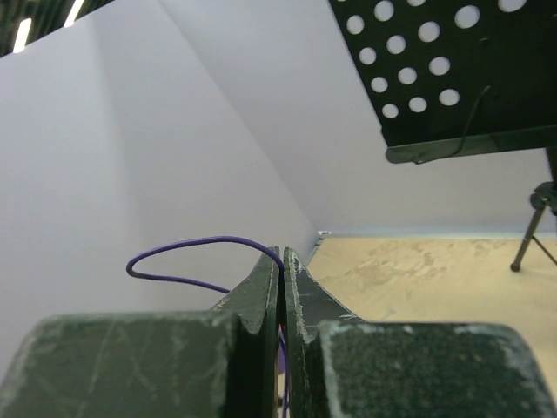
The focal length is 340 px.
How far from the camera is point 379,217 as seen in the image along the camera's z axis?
1.054 metres

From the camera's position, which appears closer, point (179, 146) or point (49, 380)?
point (49, 380)

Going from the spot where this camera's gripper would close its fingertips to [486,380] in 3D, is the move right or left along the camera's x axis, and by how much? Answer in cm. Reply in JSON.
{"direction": "right", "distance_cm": 1.9}

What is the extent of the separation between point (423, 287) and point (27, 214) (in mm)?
903

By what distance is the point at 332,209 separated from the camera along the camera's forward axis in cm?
115.2

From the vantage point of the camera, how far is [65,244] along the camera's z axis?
73.6cm

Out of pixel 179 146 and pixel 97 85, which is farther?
pixel 179 146

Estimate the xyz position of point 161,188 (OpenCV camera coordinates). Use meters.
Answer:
(-0.323, -0.067, 0.889)

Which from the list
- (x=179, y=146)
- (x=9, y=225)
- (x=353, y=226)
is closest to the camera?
(x=9, y=225)

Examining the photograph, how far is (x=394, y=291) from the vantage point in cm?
88.7

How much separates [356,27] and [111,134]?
629mm

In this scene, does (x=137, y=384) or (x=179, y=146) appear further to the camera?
(x=179, y=146)

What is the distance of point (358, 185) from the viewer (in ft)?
3.318

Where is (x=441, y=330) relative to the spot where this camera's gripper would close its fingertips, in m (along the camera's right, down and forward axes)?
(0.016, -0.007, -0.117)

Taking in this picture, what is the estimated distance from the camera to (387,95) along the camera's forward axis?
1.591ft

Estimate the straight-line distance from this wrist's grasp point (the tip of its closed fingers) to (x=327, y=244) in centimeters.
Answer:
105.8

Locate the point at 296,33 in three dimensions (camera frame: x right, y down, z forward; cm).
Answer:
(2.5, -41.6, 78.3)

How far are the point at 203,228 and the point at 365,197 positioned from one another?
1.589 ft

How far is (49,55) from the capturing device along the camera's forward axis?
73.1 centimetres

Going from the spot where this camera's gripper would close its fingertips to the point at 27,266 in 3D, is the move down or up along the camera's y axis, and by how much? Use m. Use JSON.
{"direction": "down", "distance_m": 0.089}

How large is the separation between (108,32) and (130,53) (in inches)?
2.43

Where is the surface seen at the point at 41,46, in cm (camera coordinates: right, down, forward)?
(-52.1, -35.7, 72.2)

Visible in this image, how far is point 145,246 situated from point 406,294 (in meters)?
0.665

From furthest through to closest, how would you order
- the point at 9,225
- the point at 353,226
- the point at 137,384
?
the point at 353,226
the point at 9,225
the point at 137,384

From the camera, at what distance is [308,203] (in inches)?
47.15

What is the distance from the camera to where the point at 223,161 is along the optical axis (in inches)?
40.28

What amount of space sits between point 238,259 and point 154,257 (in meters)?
0.263
